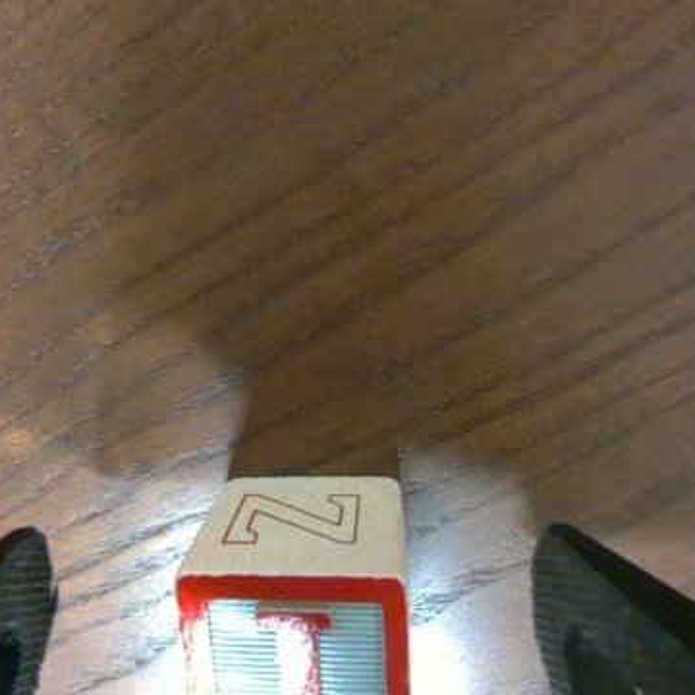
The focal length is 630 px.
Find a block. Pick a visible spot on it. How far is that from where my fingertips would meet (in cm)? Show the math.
Where the fingertips would meet: at (282, 574), depth: about 9.5 cm
Block: at (292, 572), depth: about 7.8 cm
Forward = object depth - fingertip depth = 7.8 - 9.5 = -1.7 cm
Right of the fingertips: about 0.1 cm
Down from the fingertips: about -0.6 cm
Total distance = sqrt(forward^2 + right^2 + down^2) = sqrt((-1.7)^2 + 0.1^2 + (-0.6)^2) = 1.8 cm
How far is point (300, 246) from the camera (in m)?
0.10
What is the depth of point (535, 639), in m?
0.10
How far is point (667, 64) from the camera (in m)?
0.09
